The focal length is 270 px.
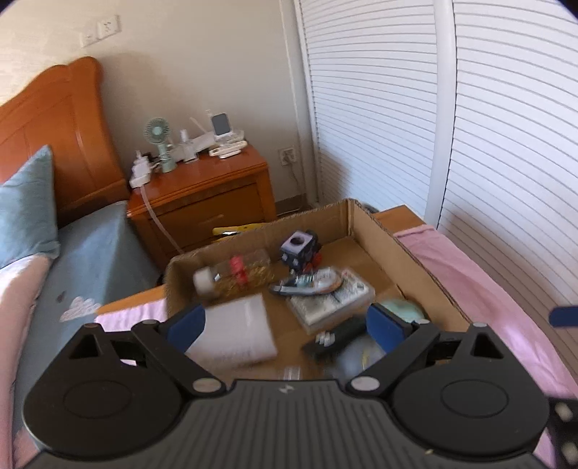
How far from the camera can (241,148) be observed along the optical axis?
0.897 m

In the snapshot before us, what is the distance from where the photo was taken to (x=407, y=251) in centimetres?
25.0

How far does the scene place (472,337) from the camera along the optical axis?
73 millimetres

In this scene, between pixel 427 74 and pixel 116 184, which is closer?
pixel 427 74

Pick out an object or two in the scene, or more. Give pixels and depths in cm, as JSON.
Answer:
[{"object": "cardboard box", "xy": [408, 256], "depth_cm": 24.7}]

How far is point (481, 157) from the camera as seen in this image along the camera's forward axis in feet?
1.303

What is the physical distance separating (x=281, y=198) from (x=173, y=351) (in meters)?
1.321

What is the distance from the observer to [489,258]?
45.5 centimetres

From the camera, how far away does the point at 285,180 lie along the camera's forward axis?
1.319 metres

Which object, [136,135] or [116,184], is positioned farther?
[136,135]

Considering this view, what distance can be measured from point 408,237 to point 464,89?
323mm

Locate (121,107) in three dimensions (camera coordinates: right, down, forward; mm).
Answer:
(-651, -532, 822)

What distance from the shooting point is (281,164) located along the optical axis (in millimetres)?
1264

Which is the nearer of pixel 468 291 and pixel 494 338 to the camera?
pixel 494 338

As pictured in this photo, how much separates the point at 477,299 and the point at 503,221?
0.825ft

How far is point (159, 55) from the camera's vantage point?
77.7cm

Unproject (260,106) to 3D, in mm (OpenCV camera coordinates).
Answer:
(-111, -589, 1066)

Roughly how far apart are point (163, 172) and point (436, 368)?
100.7cm
